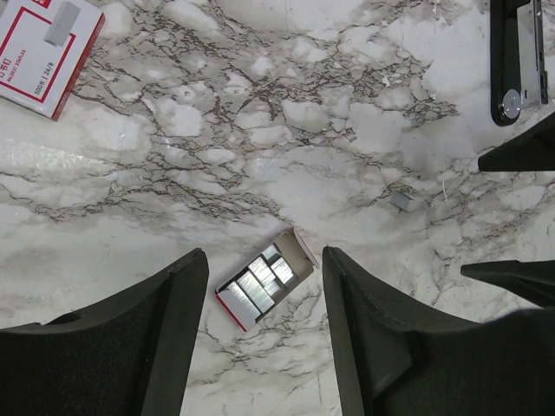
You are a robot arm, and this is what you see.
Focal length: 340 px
Question: The length of the small box @ (270,273) is what? Answer in a sentence.
Answer: The longest side of the small box @ (270,273) is approximately 7.4 centimetres.

Question: Which one's further back, the red-and-white printed box @ (48,36) or the small box @ (270,273)? Answer in a sentence.
Answer: Between the red-and-white printed box @ (48,36) and the small box @ (270,273), the one lying at greater depth is the small box.

Question: To pick up the small box @ (270,273), how wide is it across? Tell me briefly.
Answer: The small box @ (270,273) is approximately 4.1 centimetres in width.

